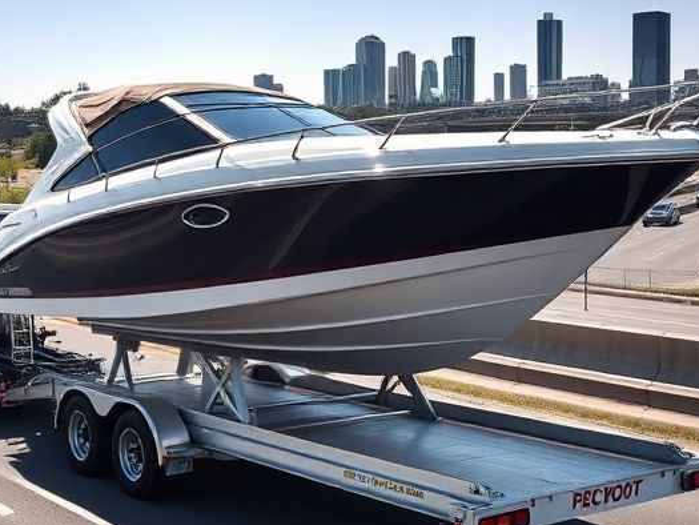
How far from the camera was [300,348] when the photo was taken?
30.6 feet

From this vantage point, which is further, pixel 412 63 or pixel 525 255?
pixel 412 63

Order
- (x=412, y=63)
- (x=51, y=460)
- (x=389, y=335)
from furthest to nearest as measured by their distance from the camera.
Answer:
1. (x=412, y=63)
2. (x=51, y=460)
3. (x=389, y=335)

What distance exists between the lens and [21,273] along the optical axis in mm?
11655

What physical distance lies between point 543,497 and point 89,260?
511cm

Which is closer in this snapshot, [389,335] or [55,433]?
[389,335]

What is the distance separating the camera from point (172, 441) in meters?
9.32

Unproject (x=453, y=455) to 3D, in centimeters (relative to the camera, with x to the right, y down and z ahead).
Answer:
(82, 153, 886)

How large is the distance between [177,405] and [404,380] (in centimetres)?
208

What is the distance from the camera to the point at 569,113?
8.49 meters

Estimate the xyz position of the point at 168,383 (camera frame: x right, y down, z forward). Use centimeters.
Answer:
(-198, 132, 1210)

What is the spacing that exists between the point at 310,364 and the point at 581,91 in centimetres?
321

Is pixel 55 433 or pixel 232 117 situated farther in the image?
pixel 55 433

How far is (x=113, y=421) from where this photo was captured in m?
10.2

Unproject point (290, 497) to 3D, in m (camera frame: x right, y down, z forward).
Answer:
(-0.53, 2.11, 9.97)

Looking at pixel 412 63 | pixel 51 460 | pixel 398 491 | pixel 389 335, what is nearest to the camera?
pixel 398 491

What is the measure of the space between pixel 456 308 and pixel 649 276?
2564 centimetres

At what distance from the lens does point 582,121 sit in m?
8.50

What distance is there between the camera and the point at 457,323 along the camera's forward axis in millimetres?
8732

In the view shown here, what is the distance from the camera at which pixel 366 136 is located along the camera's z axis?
8660 millimetres

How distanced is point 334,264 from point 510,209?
1.41 m

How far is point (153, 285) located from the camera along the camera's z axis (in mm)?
9823

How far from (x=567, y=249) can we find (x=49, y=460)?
19.0 ft
